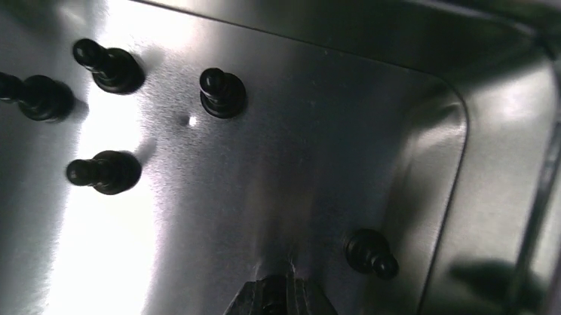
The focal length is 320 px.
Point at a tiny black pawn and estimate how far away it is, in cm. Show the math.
Position in the image: (111, 64)
Edges: (83, 39), (135, 90)
Size in pixels = √((135 - 83)² + (90 - 39)²) = 73 px
Physical size ≈ 2.4 cm
Depth = focal length · physical size / size in pixels = 320 · 2.4 / 73 = 10.5 cm
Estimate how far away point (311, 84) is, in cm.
11.5
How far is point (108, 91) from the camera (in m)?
0.114
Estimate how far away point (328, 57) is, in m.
0.115
